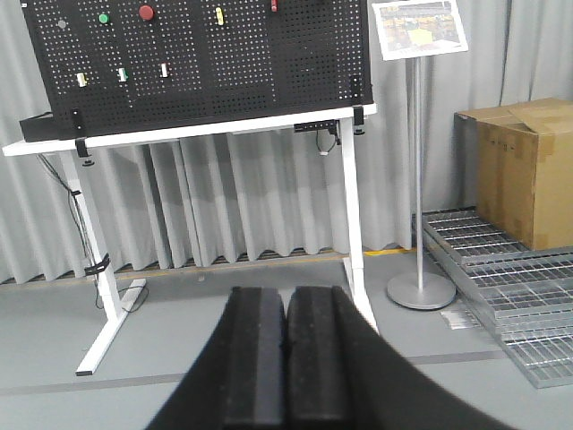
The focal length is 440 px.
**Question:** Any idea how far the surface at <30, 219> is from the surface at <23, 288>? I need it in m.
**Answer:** 0.40 m.

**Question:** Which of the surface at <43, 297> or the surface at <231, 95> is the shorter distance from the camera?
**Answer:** The surface at <231, 95>.

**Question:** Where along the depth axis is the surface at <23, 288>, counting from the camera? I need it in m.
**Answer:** 2.36 m.

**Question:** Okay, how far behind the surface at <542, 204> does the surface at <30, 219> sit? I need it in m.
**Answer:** 0.60 m.

